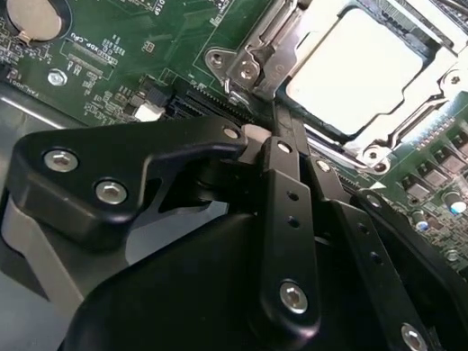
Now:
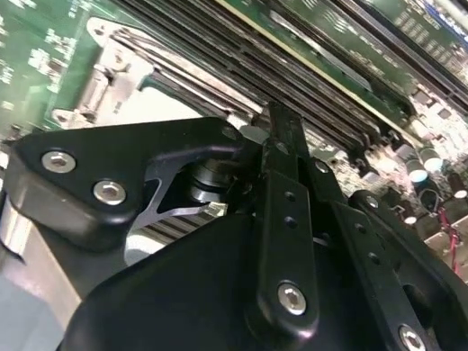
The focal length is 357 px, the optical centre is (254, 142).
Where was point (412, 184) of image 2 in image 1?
out of view
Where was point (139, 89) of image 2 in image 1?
[340, 14]
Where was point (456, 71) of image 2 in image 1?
out of view
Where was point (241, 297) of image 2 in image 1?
on the gripper
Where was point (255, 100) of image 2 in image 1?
[466, 30]
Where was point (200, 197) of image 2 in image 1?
moved
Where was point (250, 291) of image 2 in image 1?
on the gripper
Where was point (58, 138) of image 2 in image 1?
on the gripper
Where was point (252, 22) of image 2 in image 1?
out of view
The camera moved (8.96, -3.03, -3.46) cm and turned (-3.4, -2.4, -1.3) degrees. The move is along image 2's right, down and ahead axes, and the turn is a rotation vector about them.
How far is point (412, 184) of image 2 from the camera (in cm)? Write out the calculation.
In image 1: out of view, so can't triangulate
Estimated depth ≈ 19.2 cm
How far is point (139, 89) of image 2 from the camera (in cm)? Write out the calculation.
In image 1: (340, 14)
Lens distortion: small
With the camera's turn undone = (340, 14) rotated by (3.4, 2.4, 1.3) degrees = (361, -10)
Shift in x = 361 - 139 = 222 px
Pixels from centre = 361 - 254 = 107 px
Depth = (focal length * move right - pixels from centre * move ahead) / shift = (357 * 8.96 - 107 * (-3.46)) / 222 = (3198.72 - (-370.22)) / 222 = 3568.94 / 222 = 16.1 cm
